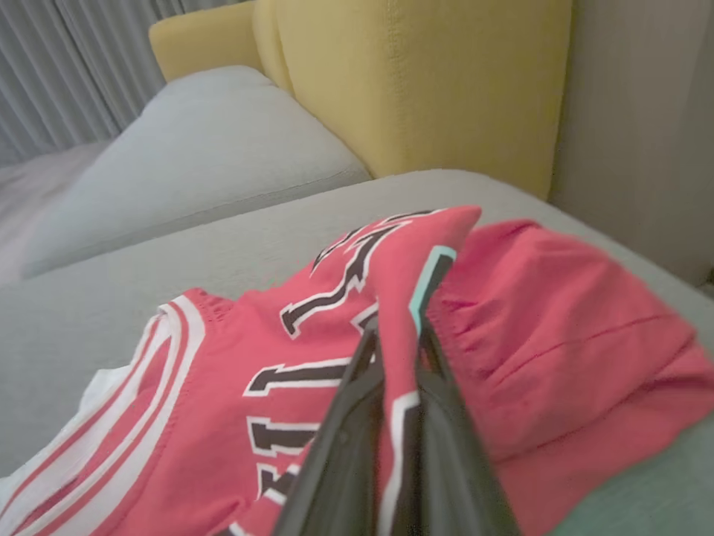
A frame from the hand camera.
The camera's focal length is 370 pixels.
If I'm looking through this camera, how far away is the surface at (110, 374)? (in millimetres) Digits only. -> 221
If I'm looking through this camera, how far away is the red cloth at (558, 320)? (in millimetres) Digits only. -> 151
If I'm looking through this camera, how far away is the surface at (697, 21)? (in millimetres) Digits only. -> 384
If I'm looking through this camera, how far away is the surface at (108, 274)? (in millimetres) Digits only. -> 350
If I'm looking through this camera, how far away is the surface at (632, 484)? (in millimetres) Digits only. -> 125
If I'm looking through this camera, how far away is the surface at (532, 45)? (in millimetres) Digits only. -> 519
From the camera's point of view, which is nearer: the surface at (48, 318) or the surface at (630, 515)? -> surface at (630, 515)
Estimate how far the surface at (48, 318) lies from the red cloth at (558, 320) in the physical scene. (in millimetres) Digits only. -> 360
